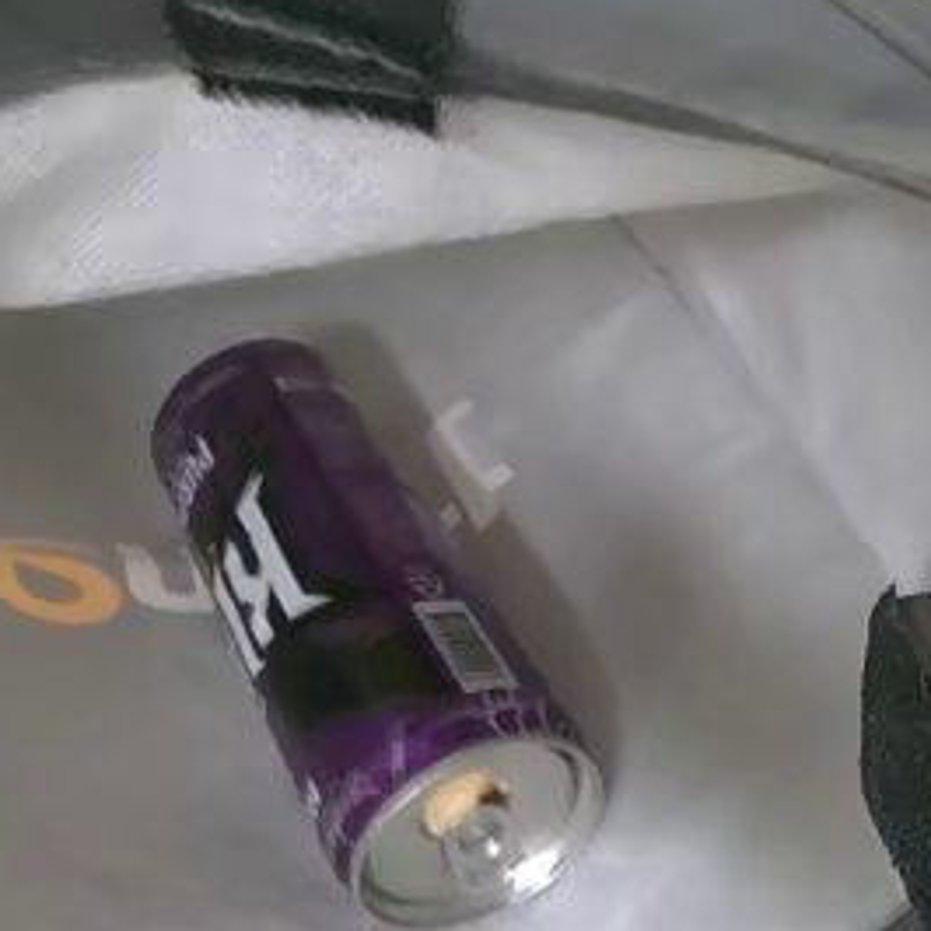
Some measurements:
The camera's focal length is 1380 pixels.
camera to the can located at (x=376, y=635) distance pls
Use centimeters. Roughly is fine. approx. 28 centimeters
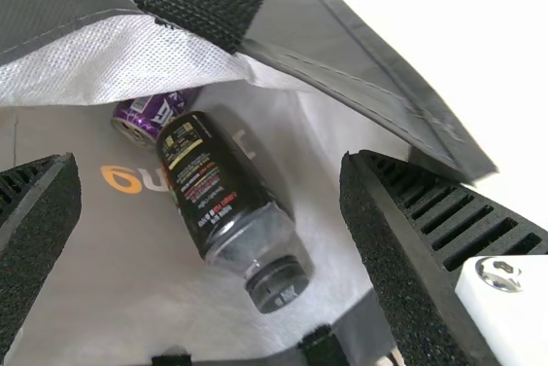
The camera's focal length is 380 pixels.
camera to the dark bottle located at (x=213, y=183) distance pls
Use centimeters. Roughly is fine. approx. 27 centimeters
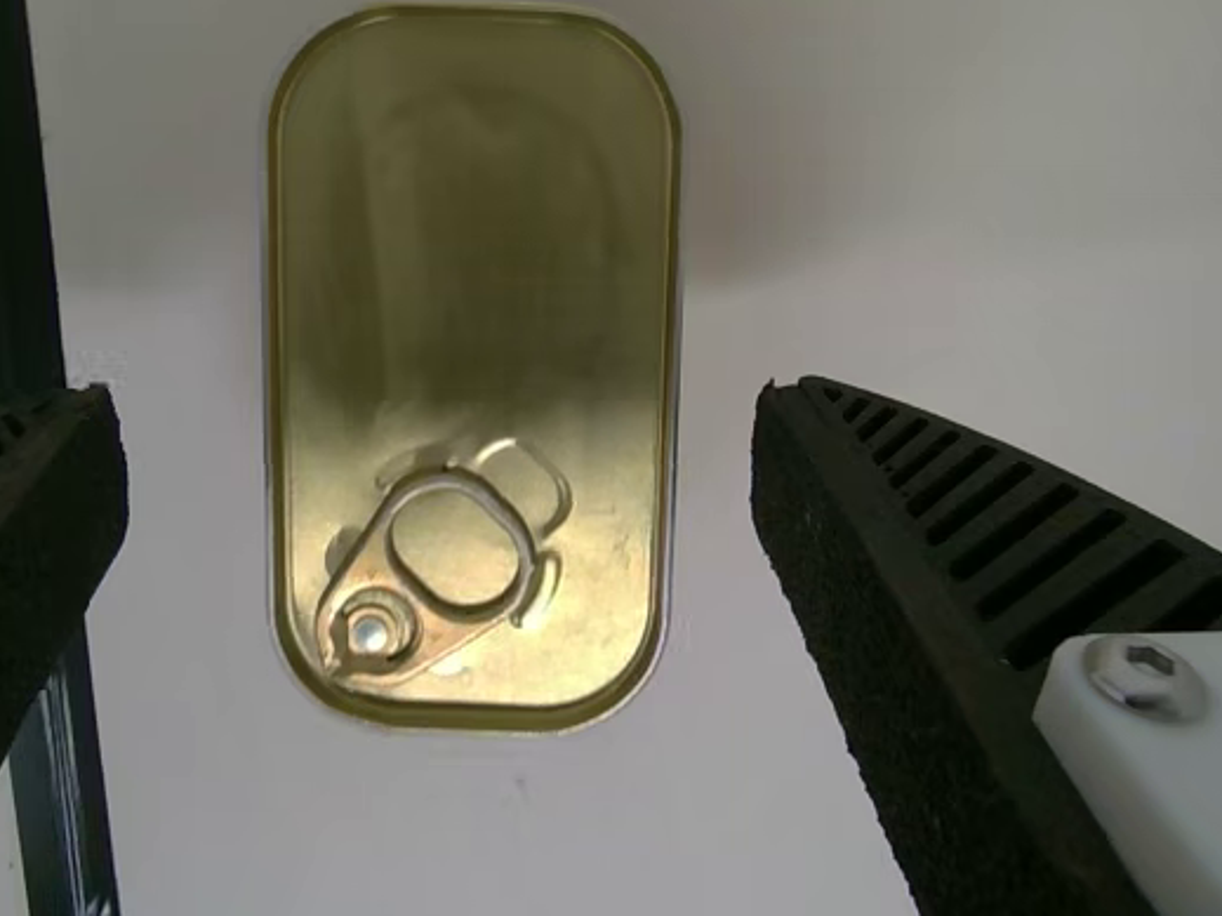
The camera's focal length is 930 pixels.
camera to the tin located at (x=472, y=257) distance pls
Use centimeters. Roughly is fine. approx. 12 centimeters
